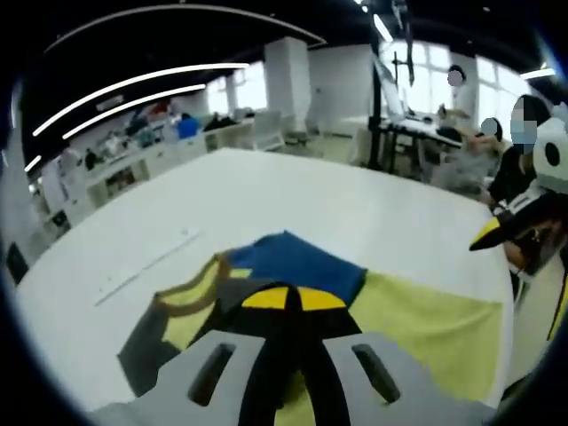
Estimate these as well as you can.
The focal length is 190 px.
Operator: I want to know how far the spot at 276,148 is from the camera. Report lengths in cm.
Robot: 241.7 cm
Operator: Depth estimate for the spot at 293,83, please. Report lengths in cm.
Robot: 332.7 cm
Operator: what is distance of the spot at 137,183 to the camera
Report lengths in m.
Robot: 2.910 m
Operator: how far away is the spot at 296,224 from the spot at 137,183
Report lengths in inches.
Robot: 163.6 in
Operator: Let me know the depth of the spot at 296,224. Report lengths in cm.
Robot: 33.4 cm
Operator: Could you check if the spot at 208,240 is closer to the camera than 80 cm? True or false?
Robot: True
